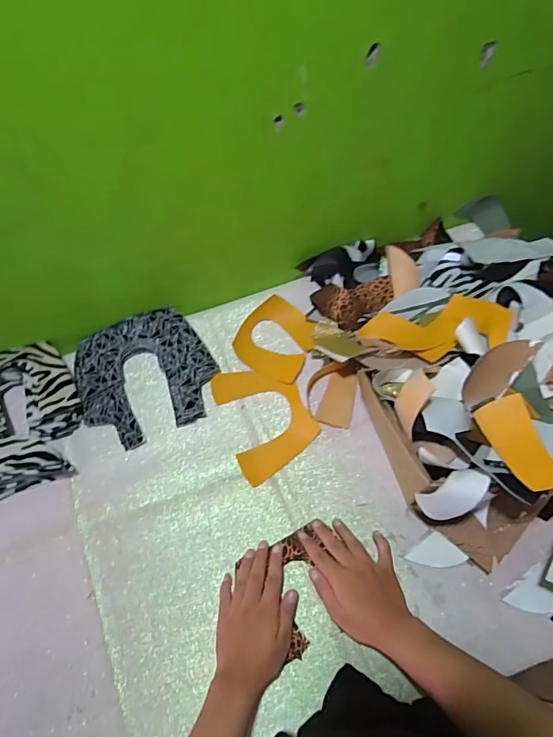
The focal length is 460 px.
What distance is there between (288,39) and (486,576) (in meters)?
0.617

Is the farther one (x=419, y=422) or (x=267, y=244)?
(x=267, y=244)

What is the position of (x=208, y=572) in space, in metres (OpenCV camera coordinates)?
(-0.085, 0.255, 0.549)

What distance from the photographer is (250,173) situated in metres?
0.592

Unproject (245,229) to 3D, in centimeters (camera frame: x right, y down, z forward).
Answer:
(-4.2, -18.6, 65.5)

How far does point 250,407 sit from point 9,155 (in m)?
0.400

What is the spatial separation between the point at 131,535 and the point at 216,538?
0.111m

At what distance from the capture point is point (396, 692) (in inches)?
18.67

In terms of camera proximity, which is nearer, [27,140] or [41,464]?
[27,140]

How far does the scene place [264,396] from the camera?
2.202 ft

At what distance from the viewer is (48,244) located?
23.39 inches

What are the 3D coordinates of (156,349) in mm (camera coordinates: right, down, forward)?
(-180, -25, 691)

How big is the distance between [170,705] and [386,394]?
430 mm

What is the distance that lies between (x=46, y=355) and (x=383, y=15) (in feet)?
1.876

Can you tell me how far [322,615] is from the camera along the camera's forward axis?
52.0 centimetres

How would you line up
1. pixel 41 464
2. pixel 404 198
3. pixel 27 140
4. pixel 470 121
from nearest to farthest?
pixel 27 140, pixel 41 464, pixel 470 121, pixel 404 198

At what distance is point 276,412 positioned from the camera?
2.157ft

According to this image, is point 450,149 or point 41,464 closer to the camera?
point 41,464

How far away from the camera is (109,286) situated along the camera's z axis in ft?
2.204

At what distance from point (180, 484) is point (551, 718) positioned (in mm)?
452

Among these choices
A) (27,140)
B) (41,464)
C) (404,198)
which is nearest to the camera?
(27,140)

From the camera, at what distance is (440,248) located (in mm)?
704

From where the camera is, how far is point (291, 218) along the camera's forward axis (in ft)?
2.165
